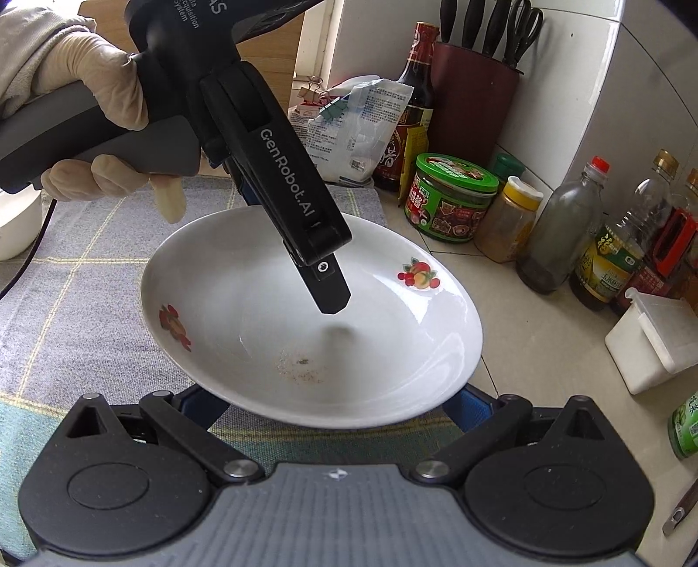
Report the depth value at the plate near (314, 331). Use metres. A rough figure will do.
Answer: 0.17 metres
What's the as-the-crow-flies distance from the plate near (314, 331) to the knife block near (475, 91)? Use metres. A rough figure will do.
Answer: 0.38 metres
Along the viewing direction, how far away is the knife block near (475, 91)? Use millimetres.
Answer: 331 millimetres
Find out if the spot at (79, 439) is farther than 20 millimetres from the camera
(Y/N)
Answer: Y
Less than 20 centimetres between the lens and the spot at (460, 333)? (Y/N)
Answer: Y
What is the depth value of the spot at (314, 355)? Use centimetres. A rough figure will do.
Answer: 16 centimetres
